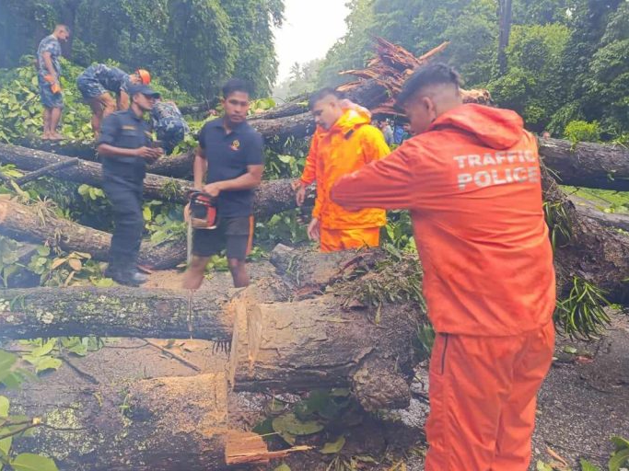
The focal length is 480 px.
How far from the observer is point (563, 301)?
370 cm

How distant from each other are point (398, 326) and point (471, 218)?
1.02m

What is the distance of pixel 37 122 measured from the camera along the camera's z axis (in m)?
7.50

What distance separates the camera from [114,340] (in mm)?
4136

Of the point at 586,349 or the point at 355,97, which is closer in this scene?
the point at 586,349

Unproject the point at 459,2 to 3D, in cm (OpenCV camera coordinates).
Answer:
(981, -1582, 3262)

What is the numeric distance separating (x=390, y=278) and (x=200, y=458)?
1.48 m

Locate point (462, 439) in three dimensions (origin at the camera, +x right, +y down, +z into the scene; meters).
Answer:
(0.62, 0.86, 2.03)

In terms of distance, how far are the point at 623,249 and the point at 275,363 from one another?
9.76 ft

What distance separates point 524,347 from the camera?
6.71ft

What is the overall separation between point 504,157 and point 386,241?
8.55ft

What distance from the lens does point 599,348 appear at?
419 centimetres

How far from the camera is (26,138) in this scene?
22.8ft

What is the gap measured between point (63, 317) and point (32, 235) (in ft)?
7.94

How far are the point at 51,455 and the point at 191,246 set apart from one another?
205cm

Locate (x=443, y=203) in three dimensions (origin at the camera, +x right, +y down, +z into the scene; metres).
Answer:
(0.55, -0.14, 2.06)

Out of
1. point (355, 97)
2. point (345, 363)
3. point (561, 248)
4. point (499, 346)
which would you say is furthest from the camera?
point (355, 97)

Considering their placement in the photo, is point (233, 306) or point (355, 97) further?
point (355, 97)

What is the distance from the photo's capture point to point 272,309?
2741 mm

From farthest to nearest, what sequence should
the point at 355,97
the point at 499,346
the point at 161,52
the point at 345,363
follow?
1. the point at 161,52
2. the point at 355,97
3. the point at 345,363
4. the point at 499,346

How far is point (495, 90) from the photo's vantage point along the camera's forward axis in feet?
76.3

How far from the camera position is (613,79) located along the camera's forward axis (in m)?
18.6

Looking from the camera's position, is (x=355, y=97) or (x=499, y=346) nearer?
(x=499, y=346)
